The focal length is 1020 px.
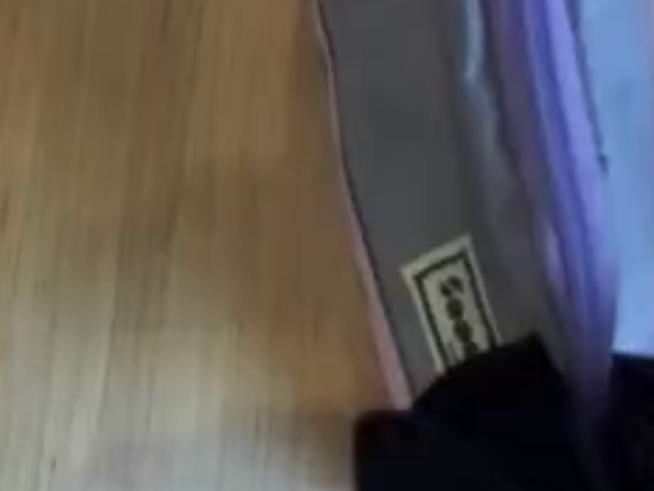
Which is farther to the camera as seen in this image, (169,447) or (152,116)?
(152,116)

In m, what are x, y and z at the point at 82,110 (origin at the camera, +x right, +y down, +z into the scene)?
(-0.073, -0.040, 0.308)

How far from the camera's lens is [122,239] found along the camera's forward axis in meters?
0.30

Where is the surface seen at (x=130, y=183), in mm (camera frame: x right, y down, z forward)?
(-57, -18, 301)

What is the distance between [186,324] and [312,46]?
9.0 centimetres

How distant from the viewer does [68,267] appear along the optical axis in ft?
0.97

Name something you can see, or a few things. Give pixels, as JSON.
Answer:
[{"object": "small sewn label", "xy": [453, 310]}, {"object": "bag", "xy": [495, 110]}]

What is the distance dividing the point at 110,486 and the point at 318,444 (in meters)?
0.06

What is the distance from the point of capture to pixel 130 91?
30.8 cm

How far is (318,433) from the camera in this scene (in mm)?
277

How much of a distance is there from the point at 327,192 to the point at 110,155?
6.5 centimetres

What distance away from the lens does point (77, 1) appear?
0.32 m

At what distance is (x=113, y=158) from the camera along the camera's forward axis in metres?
0.30

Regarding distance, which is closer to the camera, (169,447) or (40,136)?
(169,447)

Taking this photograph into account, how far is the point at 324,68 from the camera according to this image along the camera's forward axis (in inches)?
11.92

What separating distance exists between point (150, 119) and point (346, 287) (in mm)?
78

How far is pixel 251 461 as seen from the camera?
0.908 feet
